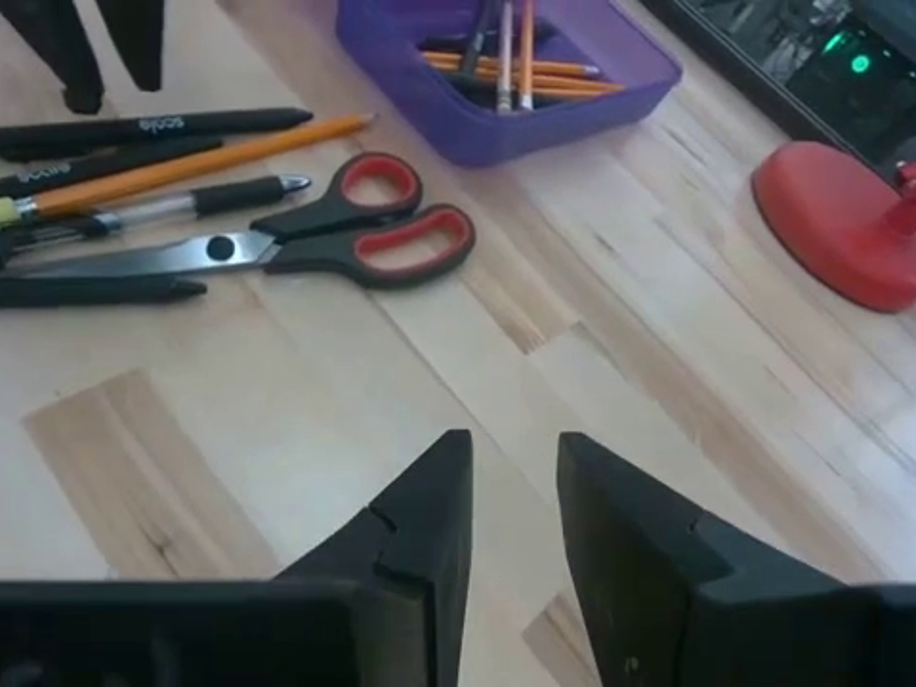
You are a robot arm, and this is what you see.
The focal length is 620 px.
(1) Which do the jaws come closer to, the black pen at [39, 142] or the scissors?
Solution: The scissors.
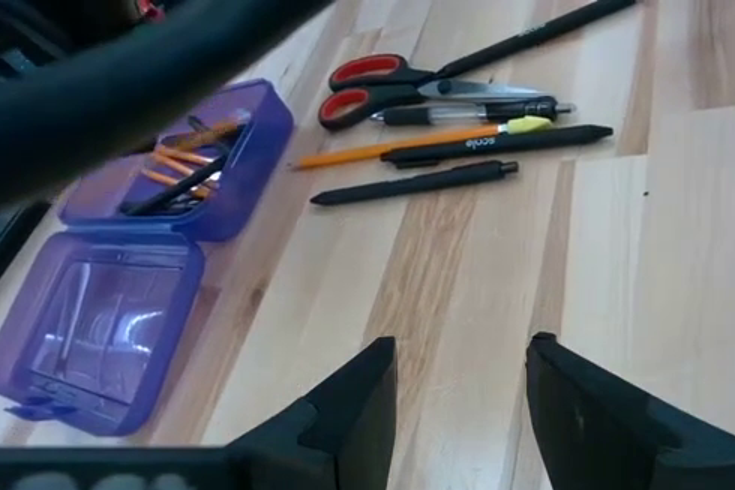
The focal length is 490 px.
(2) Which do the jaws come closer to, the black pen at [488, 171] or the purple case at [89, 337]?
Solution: The black pen.
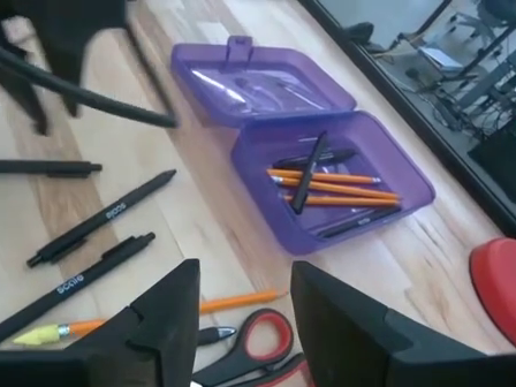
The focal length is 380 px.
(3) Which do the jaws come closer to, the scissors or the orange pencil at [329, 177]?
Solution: The scissors.
